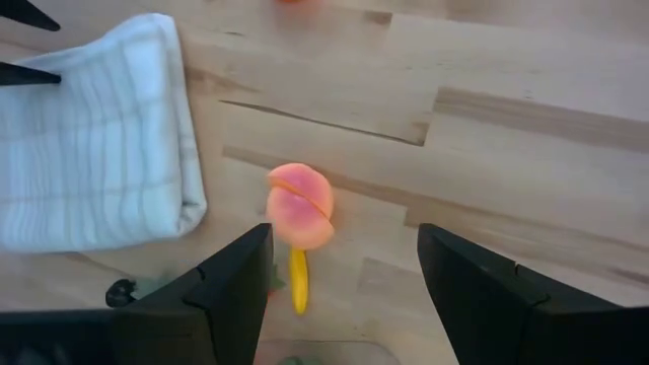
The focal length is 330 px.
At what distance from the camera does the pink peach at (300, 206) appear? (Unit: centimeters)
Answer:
Roughly 21.6 cm.
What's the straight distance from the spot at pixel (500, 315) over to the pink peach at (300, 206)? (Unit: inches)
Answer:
6.2 in
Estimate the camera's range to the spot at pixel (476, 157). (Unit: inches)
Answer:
8.7 in or so.
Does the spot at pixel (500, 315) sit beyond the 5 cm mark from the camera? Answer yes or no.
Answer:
yes
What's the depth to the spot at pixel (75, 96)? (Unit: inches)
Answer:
Depth: 11.1 in.
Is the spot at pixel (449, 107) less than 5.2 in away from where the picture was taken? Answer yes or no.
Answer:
no
